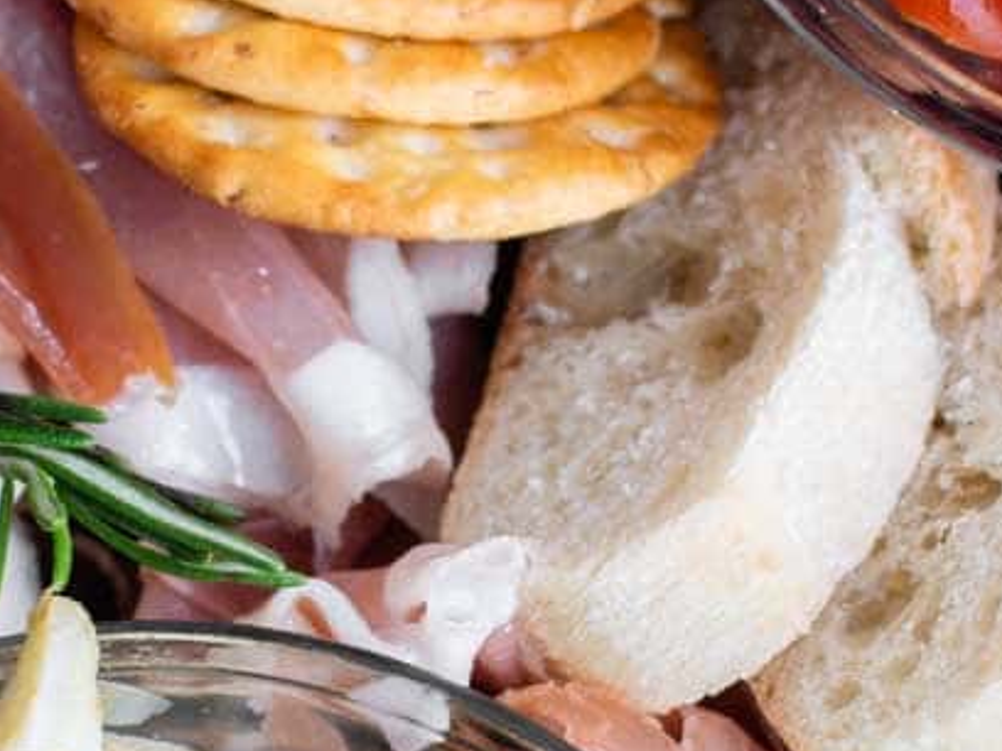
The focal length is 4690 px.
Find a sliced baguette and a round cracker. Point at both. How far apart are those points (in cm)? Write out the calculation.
Sliced baguette: at (710, 396), depth ≈ 37.2 cm
Round cracker: at (411, 158), depth ≈ 36.1 cm
Gap in the image plane ≈ 3.0 cm
Depth gap = 37.2 - 36.1 = 1.1 cm
Straight-line distance = √(gap in the image plane² + depth gap²) = √(3.0² + 1.1²) = 3.2 cm
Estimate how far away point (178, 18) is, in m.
0.361
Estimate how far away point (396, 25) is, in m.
0.356
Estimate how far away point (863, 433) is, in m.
0.370
